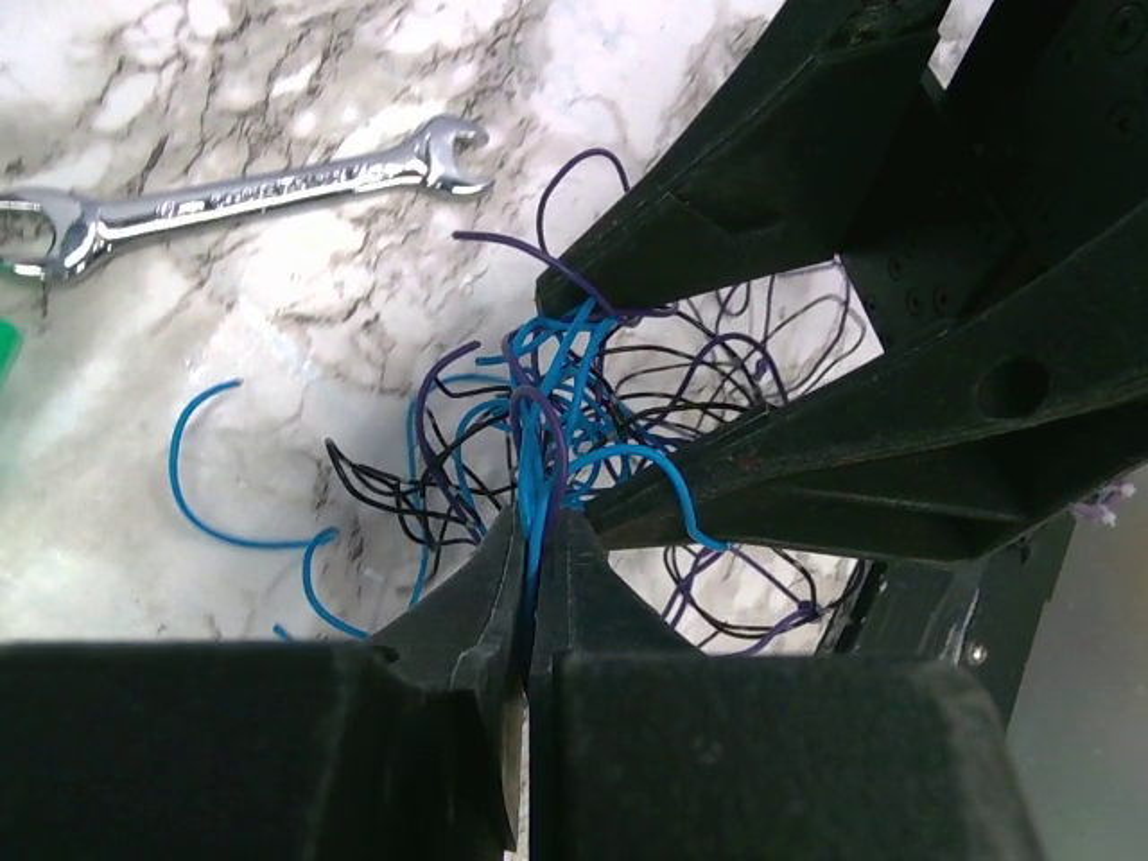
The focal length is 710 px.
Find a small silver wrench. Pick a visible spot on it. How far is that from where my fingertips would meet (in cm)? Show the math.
Where the fingertips would meet: pixel (548, 527), depth ≈ 14.9 cm
Small silver wrench: pixel (90, 228), depth ≈ 18.3 cm
Ahead = object depth - fingertip depth = 18.3 - 14.9 = 3.4 cm
Right of the fingertips ≈ -12.2 cm
Down from the fingertips ≈ -7.4 cm
Distance = √(ahead² + right² + down²) = √(3.4² + (-12.2)² + (-7.4)²) = 14.7 cm
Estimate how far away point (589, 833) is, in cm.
2.9
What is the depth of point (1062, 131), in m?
0.108
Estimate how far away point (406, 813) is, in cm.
4.1
